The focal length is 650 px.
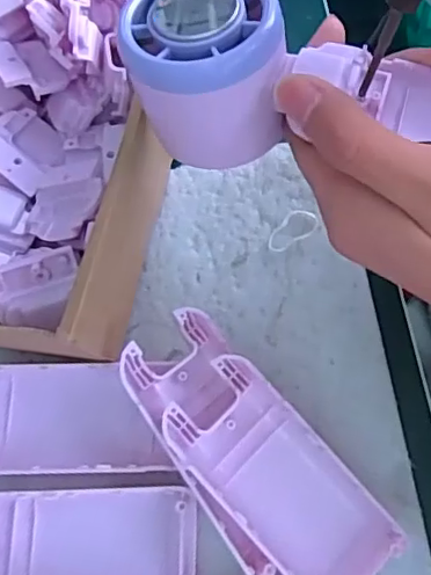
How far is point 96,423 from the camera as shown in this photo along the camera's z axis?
12.24 inches

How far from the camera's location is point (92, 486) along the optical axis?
11.75 inches

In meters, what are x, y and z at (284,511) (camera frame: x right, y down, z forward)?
(0.029, 0.087, 0.282)

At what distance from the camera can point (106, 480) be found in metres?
0.299

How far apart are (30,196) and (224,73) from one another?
142mm

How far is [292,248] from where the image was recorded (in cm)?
31.3

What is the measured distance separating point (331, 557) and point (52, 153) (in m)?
0.214

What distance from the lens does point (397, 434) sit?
0.972 ft

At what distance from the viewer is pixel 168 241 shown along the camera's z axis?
32.2 centimetres

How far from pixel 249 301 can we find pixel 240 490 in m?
0.080

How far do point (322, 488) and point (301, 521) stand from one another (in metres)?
0.015

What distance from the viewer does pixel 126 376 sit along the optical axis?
279 millimetres

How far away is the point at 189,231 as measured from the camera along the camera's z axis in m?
0.322

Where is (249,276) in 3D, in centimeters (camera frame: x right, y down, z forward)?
(1.7, -0.7, 31.5)

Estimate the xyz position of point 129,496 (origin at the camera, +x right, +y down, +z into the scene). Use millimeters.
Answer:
(-33, 81, 295)

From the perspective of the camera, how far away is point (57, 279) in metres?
0.288

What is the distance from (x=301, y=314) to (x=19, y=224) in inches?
5.30

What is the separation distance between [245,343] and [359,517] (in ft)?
0.281
